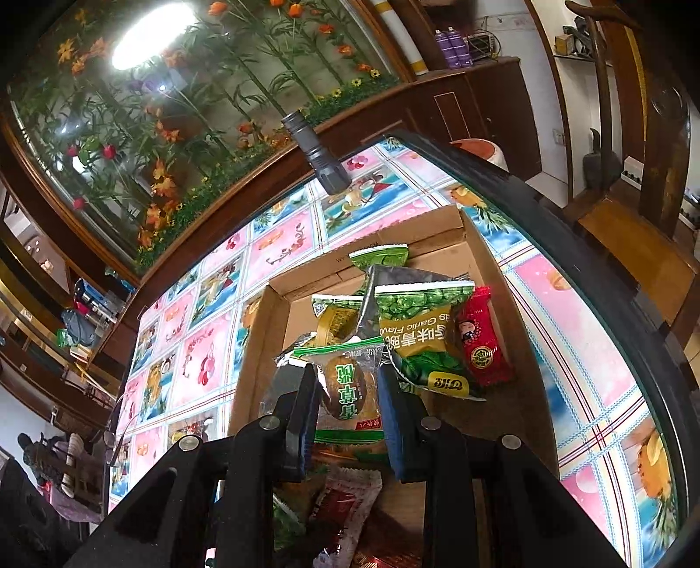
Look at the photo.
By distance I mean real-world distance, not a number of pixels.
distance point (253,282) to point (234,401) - 0.213 m
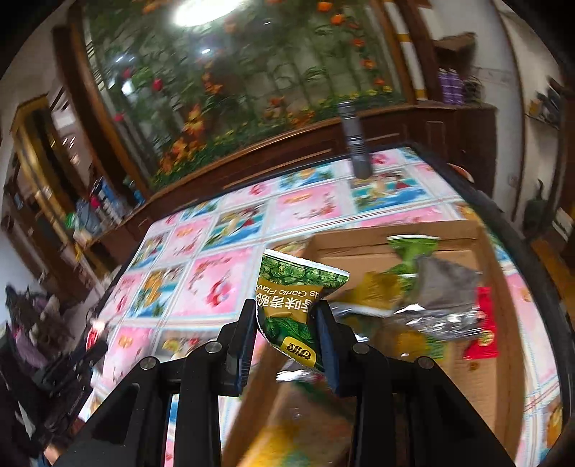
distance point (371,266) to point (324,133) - 1.054 m
